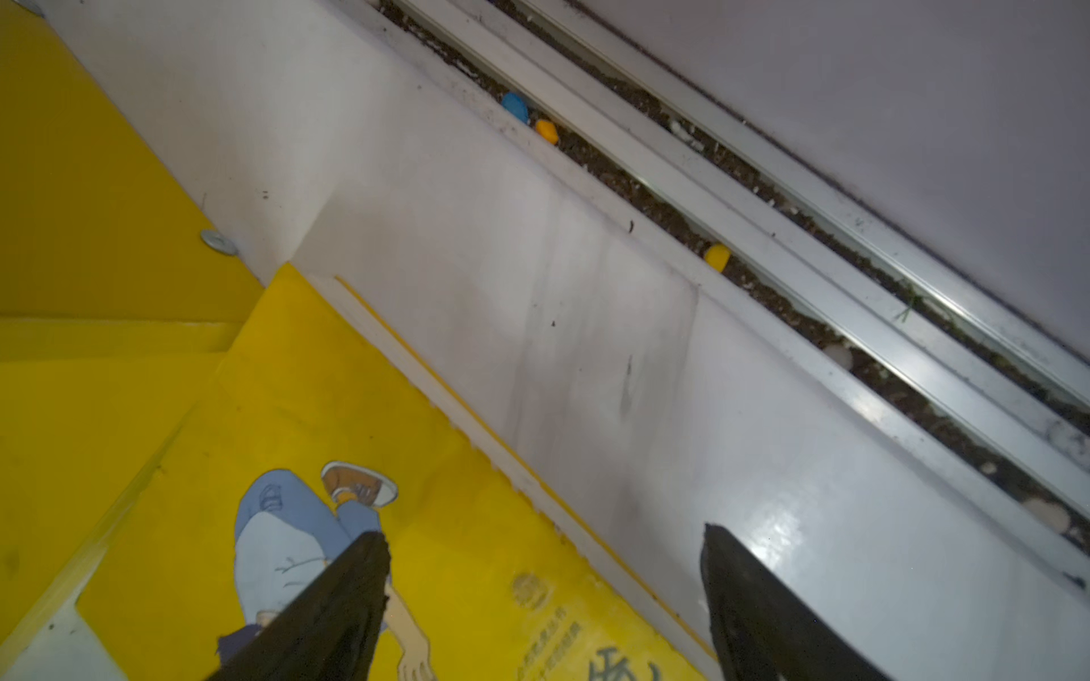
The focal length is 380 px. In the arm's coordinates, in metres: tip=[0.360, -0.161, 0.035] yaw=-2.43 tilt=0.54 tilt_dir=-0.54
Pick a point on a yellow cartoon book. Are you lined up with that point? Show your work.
Yellow cartoon book: pixel (312, 452)
Spot straight below the gripper: (537, 539)
Offset right in the image ≈ -0.068 m
Offset up in the image ≈ 0.018 m
Image right, in the arm's axes = (cos(yaw), sin(yaw)) = (cos(-2.43), sin(-2.43)) = (-0.757, -0.653)
Image up, in the arm's axes = (-sin(yaw), cos(yaw)) = (0.653, -0.757)
Move = offset right * image right + offset up * image up = -0.068 * (-0.757, -0.653) + 0.018 * (0.653, -0.757) = (0.063, 0.031) m
New position = tip + move = (0.360, -0.161) + (0.063, 0.031) = (0.423, -0.130) m
Distance to move = sqrt(0.063^2 + 0.031^2) = 0.070 m
Lined up (within 0.02 m)? 0.070 >= 0.02, so no
